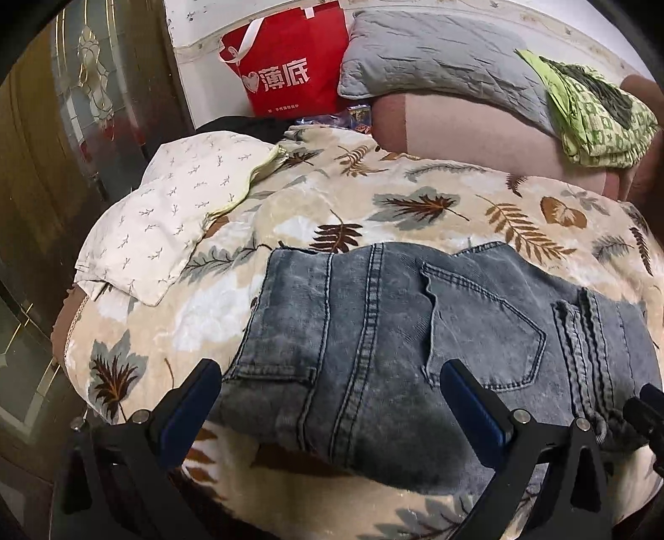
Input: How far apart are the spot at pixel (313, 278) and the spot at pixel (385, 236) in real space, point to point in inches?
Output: 5.3 inches or so.
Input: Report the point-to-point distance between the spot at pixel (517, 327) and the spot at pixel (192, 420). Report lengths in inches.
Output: Looks like 9.6 inches.
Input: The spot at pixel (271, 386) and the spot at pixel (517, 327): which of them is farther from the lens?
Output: The spot at pixel (517, 327) is the more distant one.
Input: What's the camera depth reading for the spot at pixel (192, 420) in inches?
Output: The depth is 2.7 inches.
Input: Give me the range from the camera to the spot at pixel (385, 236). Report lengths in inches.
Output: About 12.4 inches.
